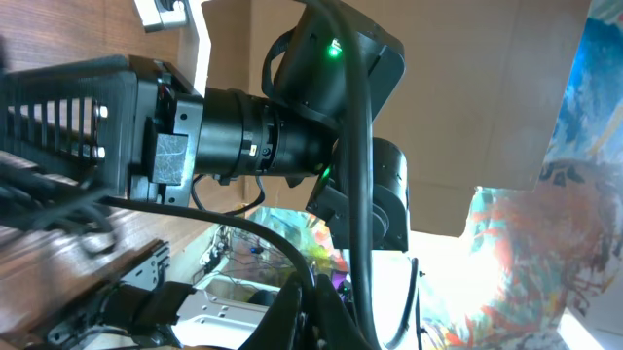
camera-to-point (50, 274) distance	41.4cm
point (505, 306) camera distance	228.1cm
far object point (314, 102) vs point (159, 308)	Point (159, 308)
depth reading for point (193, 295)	46.0cm
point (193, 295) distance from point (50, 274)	18.4cm
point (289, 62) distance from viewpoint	19.5cm
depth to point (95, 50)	42.6cm
